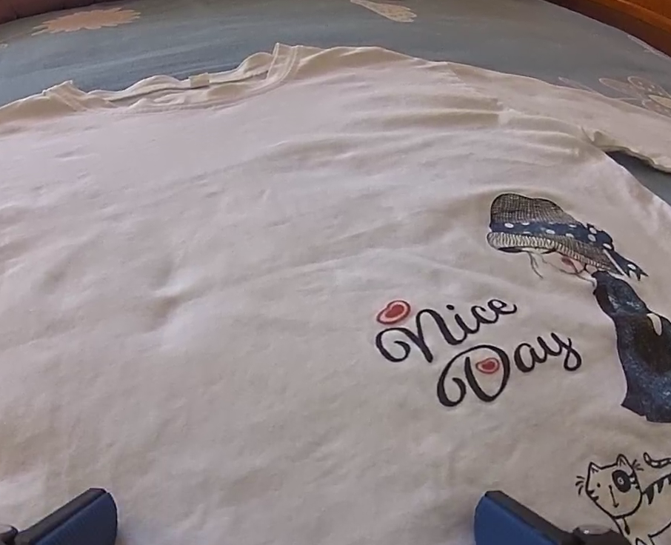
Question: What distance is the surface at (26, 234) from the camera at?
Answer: Measured from the camera, the surface at (26, 234) is 0.234 m away.

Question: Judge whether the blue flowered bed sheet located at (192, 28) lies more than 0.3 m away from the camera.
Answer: yes

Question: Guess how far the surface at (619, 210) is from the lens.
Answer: The range from the camera to the surface at (619, 210) is 0.300 m.

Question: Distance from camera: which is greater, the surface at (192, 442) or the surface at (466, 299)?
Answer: Seen from the camera, of the surface at (192, 442) and the surface at (466, 299) the further one is the surface at (466, 299).

